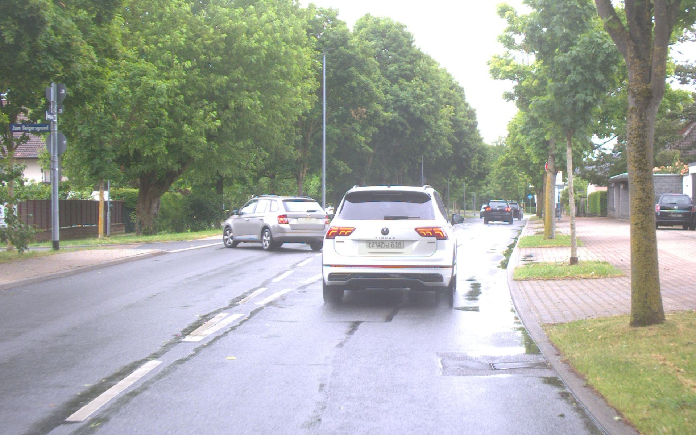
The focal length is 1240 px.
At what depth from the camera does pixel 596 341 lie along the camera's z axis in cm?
1198

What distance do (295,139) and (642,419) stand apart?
2060 inches

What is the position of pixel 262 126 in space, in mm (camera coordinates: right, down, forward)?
(-3589, -3719, 53807)

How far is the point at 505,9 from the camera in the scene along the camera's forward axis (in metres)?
37.6

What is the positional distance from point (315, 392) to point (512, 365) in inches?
98.7

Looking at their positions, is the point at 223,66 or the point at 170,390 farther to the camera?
the point at 223,66

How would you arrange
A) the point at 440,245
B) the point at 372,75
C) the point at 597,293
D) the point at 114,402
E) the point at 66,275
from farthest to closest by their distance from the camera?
the point at 372,75 > the point at 66,275 > the point at 597,293 > the point at 440,245 > the point at 114,402

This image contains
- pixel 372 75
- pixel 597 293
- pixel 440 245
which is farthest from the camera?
pixel 372 75

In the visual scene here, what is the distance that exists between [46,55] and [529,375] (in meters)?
13.4

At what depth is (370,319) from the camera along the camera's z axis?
15827mm

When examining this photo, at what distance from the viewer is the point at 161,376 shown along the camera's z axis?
10.0 metres

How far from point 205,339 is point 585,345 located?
3799 millimetres

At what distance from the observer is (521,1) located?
37729 mm

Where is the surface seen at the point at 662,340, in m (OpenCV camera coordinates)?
(2.95, 1.18, 11.54)

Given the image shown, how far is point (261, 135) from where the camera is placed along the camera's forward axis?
5598 centimetres

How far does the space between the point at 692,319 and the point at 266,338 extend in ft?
14.3

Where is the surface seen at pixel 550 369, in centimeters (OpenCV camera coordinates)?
(177, 135, 1076)

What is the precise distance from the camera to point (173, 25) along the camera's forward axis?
48.9 meters

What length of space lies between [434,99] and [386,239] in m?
57.1

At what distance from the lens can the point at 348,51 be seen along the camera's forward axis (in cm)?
6267

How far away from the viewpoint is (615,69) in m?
23.2

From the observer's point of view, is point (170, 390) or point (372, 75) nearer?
point (170, 390)

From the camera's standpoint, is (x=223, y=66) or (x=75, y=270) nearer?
(x=75, y=270)
